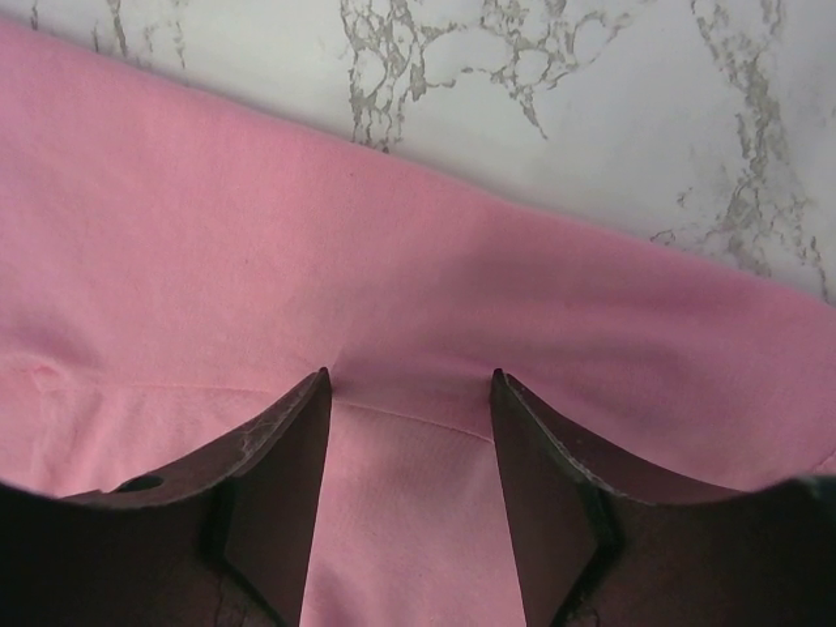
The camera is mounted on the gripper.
> Give the lateral move that would center the gripper on the pink cloth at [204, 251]. Measure in cm. Number only. Use signs: + is right.
-6.3
> Tool tip moves 6cm along its heading. Still short of the pink cloth afterwards?
nope
